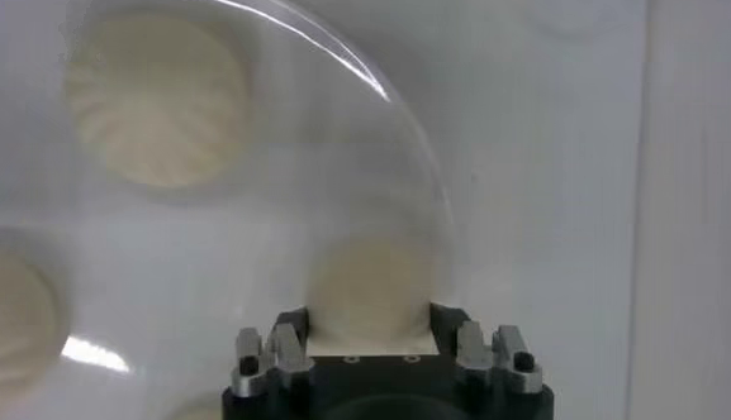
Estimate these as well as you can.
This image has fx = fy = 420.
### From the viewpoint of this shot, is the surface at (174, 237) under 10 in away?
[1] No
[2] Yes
2

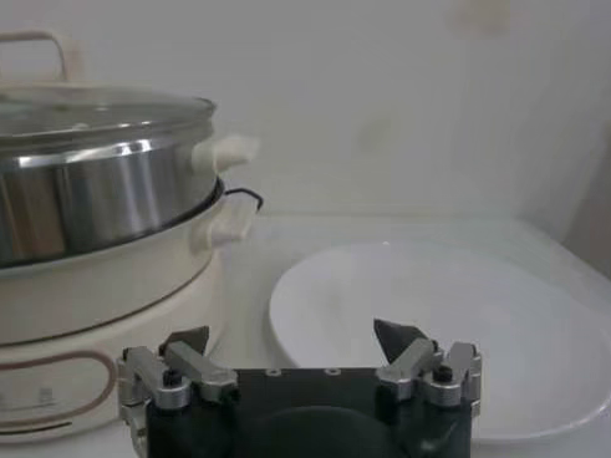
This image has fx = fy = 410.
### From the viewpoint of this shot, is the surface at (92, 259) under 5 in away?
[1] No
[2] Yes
1

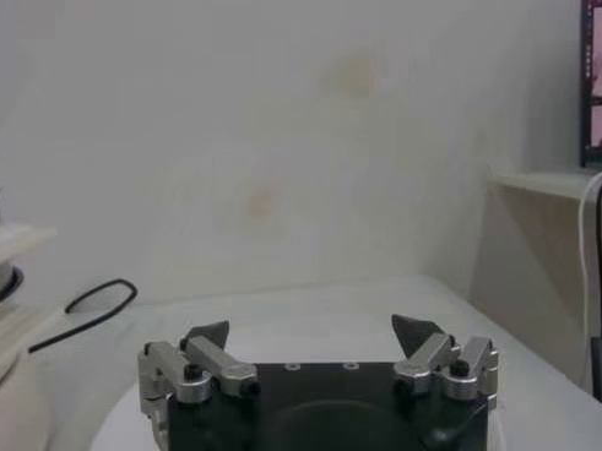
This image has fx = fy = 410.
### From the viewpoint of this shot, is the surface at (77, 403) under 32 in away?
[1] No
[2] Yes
2

